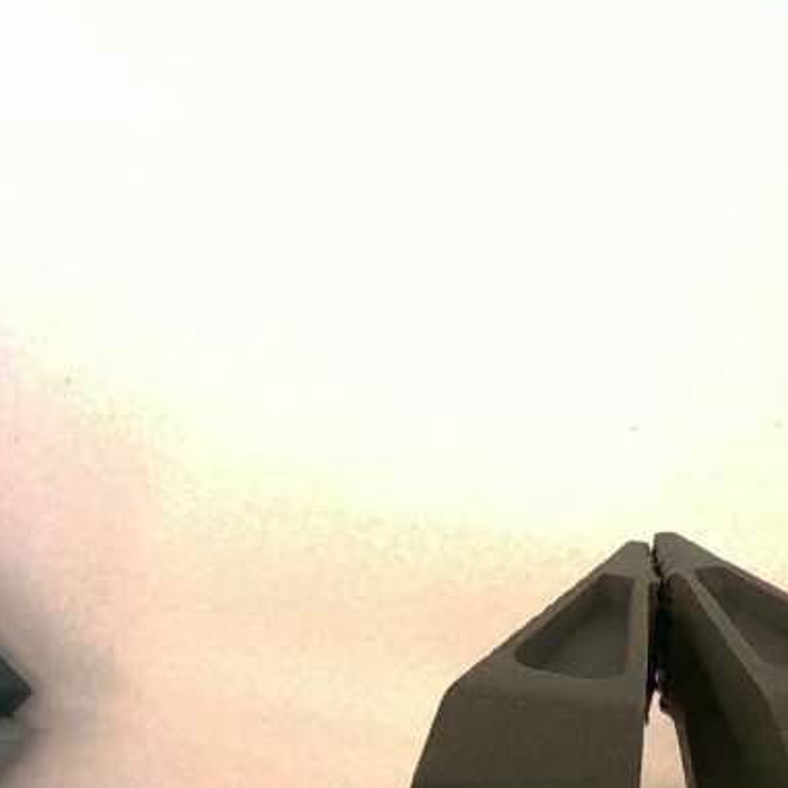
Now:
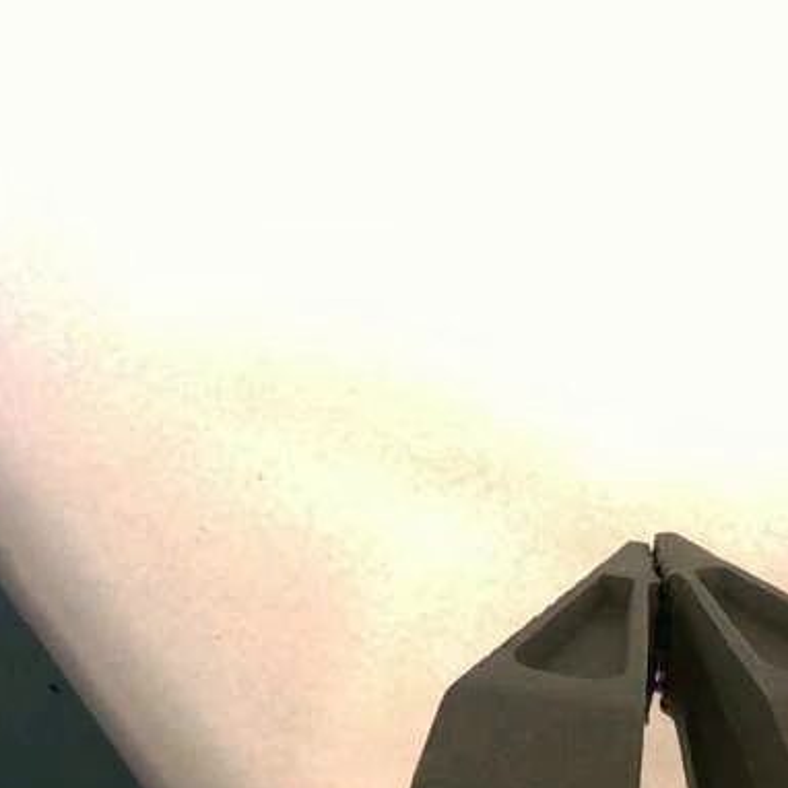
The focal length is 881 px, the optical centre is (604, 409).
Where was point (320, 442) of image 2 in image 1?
[118, 346]
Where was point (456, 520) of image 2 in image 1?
[238, 387]
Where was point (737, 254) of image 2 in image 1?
[453, 160]
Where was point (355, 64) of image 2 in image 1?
[133, 62]
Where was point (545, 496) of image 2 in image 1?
[311, 357]
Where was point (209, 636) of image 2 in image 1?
[28, 511]
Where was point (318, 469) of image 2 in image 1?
[118, 366]
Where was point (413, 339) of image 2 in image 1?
[193, 257]
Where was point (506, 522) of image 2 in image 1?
[279, 382]
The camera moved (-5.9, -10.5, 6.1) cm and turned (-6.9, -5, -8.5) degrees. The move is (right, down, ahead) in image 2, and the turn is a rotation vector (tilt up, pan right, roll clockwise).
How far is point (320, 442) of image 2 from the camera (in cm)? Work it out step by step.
Same point in image 1: (118, 346)
Lens distortion: small
Without the rotation = (118, 346) rotated by (6.9, 5, 8.5) degrees = (227, 179)
Shift in y = 179 - 442 = -263 px
Pixels from centre = 179 - 409 = -230 px
Depth = (focal length × move down - pixels from centre × move ahead) / shift = (881 × (-10.5) - (-230) × 6.1) / (-263) = (-9250.5 - (-1403)) / (-263) = -7847.5 / (-263) = 29.8 cm
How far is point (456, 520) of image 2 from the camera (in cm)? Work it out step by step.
Same point in image 1: (238, 387)
Lens distortion: small
Without the rotation = (238, 387) rotated by (6.9, 5, 8.5) degrees = (336, 235)
Shift in y = 235 - 520 = -285 px
Pixels from centre = 235 - 409 = -174 px
Depth = (focal length × move down - pixels from centre × move ahead) / shift = (881 × (-10.5) - (-174) × 6.1) / (-285) = (-9250.5 - (-1061.4)) / (-285) = -8189.1 / (-285) = 28.7 cm
